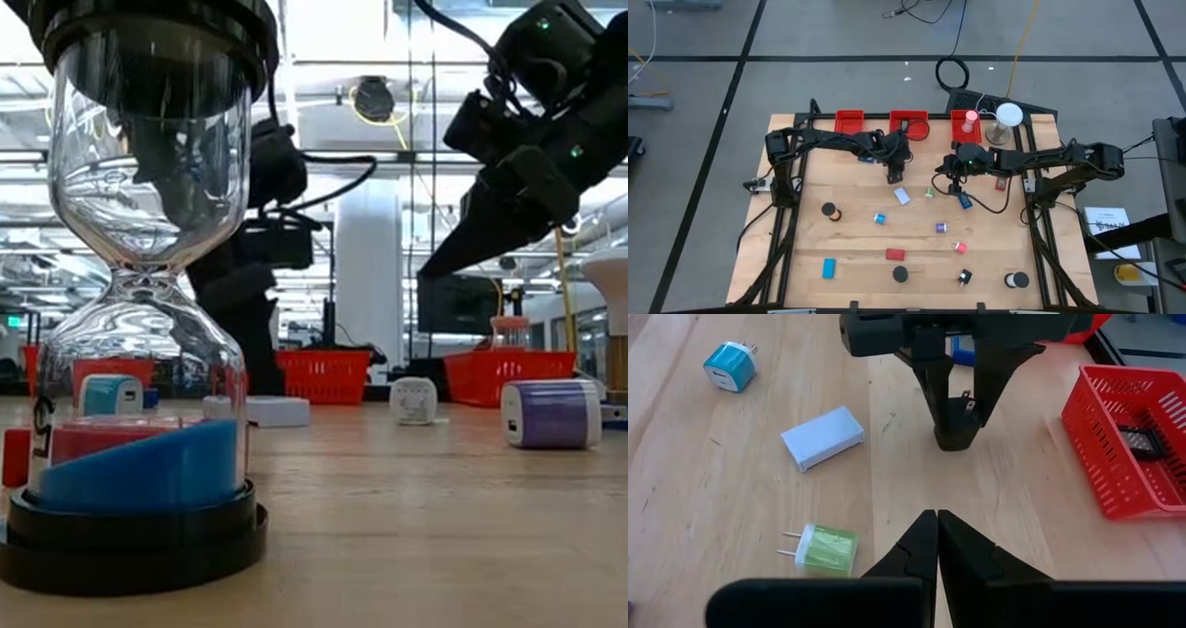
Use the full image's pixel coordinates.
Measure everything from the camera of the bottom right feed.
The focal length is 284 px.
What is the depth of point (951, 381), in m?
0.317
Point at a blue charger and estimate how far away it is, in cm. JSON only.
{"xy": [729, 361], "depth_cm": 24.9}
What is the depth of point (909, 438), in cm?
26.9
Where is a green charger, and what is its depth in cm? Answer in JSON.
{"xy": [824, 550], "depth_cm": 17.8}
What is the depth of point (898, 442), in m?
0.264
